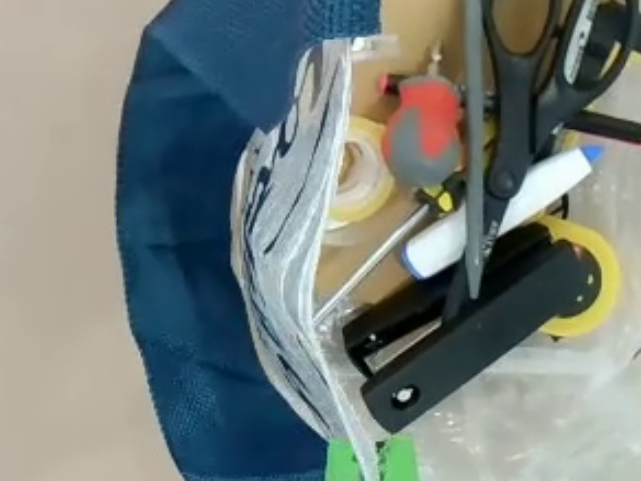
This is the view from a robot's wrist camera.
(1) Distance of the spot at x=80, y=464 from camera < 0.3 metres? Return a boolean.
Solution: false
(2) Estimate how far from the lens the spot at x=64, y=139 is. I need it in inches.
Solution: 14.0 inches
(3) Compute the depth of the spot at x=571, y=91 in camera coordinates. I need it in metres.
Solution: 0.318 metres
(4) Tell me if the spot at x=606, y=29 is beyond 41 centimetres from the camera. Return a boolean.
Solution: false
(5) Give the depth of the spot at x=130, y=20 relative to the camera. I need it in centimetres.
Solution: 35.2 centimetres
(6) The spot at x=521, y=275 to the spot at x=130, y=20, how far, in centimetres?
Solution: 20.9 centimetres
